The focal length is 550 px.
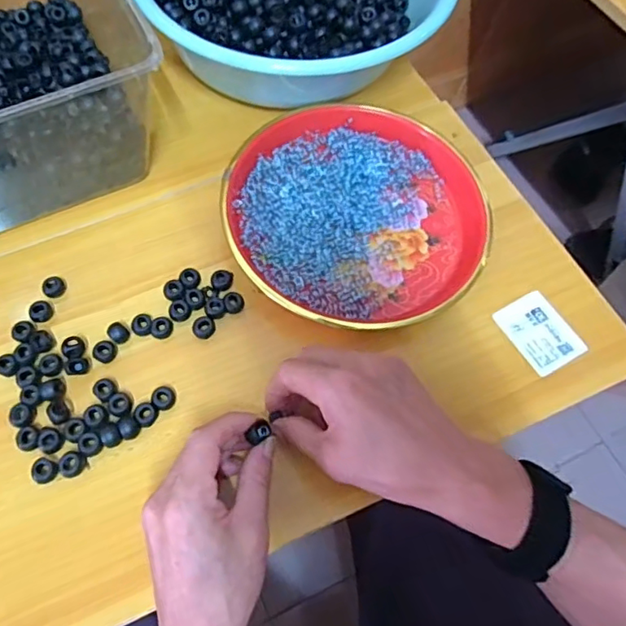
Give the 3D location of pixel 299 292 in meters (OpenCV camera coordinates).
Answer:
(-0.013, -0.017, 0.448)

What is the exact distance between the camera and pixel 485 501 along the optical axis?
337 millimetres

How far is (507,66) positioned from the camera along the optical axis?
1.058 m

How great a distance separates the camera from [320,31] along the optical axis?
0.494 metres

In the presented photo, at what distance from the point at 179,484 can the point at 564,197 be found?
3.409 feet

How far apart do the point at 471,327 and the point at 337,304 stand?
0.109m

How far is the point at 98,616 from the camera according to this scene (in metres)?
0.360

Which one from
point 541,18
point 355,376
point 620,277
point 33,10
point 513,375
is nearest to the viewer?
point 355,376

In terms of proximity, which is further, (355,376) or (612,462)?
(612,462)

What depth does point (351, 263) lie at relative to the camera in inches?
18.31

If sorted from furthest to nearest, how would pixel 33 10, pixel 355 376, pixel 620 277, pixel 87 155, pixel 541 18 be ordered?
1. pixel 541 18
2. pixel 620 277
3. pixel 33 10
4. pixel 87 155
5. pixel 355 376

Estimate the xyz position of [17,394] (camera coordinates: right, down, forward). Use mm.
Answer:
(-220, 61, 387)

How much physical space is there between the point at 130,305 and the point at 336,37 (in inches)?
12.02

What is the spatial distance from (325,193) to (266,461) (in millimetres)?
233

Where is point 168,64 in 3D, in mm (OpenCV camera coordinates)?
(-150, -256, 537)

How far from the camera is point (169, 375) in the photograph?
16.56 inches

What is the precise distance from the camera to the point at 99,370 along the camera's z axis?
1.344ft

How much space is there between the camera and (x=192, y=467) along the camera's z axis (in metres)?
0.325

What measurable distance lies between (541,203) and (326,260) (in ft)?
2.749

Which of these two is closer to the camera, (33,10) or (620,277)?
(33,10)

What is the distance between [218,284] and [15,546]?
23.7 centimetres

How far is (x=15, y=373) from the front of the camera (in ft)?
1.282

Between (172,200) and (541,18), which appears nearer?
(172,200)
